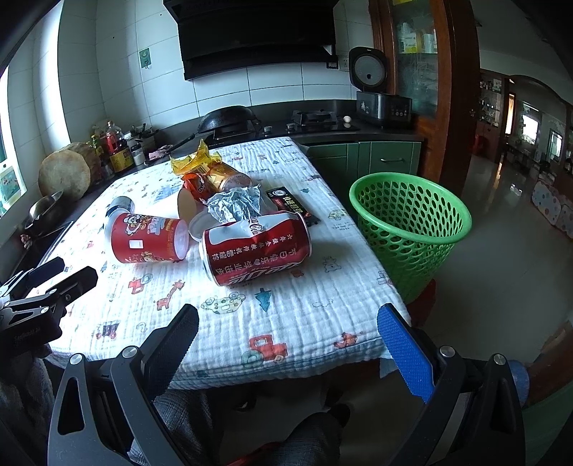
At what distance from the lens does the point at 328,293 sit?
0.748 feet

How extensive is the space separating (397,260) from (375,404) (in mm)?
717

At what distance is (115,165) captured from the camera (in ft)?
2.704

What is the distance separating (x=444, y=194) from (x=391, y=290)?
369 mm

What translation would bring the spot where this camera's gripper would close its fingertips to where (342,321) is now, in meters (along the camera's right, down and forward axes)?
(0.054, 0.038, 0.071)

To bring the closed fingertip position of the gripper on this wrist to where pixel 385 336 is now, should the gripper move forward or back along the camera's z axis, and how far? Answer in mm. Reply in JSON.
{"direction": "back", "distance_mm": 32}

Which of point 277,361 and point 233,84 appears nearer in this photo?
point 277,361

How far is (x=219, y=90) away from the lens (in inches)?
40.85

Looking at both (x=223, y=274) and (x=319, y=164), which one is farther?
(x=319, y=164)

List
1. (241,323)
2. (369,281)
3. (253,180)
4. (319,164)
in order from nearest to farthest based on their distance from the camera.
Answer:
(241,323) < (369,281) < (253,180) < (319,164)

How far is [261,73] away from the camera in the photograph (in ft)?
3.320

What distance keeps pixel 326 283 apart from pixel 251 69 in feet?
4.355

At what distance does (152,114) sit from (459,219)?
5.137 ft

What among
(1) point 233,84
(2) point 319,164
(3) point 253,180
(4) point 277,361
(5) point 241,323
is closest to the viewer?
(4) point 277,361

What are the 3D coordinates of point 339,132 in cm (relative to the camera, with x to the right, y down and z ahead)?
(24.1, -50.0, 87.5)

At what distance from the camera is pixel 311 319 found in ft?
0.675

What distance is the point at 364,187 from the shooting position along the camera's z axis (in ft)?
1.544

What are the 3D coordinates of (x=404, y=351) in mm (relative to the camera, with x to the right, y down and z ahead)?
(50, 46, 76)

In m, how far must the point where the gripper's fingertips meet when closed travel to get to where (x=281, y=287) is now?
0.113

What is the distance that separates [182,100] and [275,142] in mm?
836

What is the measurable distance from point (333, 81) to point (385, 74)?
0.347m

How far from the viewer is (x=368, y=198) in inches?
19.62

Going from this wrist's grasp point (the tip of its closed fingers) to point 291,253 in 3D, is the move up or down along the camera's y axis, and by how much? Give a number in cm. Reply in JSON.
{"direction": "up", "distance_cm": 2.7}

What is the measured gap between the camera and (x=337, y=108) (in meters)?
1.209

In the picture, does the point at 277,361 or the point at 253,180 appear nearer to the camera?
the point at 277,361

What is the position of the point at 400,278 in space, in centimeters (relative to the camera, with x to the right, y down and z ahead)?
(23.4, 7.0, 40.1)

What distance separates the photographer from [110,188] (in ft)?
2.174
